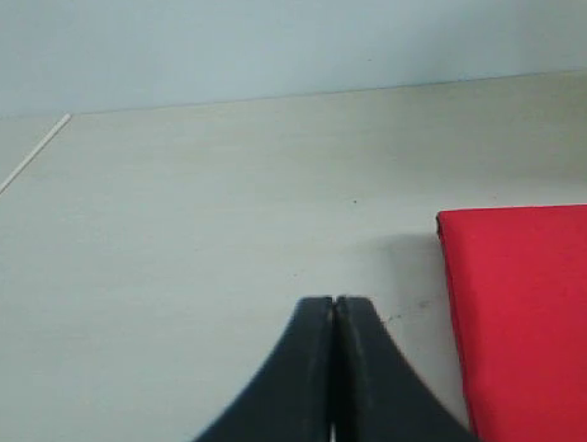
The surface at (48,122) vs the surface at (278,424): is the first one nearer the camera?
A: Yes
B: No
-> B
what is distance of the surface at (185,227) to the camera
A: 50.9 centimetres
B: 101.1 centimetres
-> A
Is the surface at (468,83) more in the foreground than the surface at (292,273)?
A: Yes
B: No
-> B
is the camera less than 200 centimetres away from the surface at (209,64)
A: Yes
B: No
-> A
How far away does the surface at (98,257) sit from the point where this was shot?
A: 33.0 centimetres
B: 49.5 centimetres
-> B
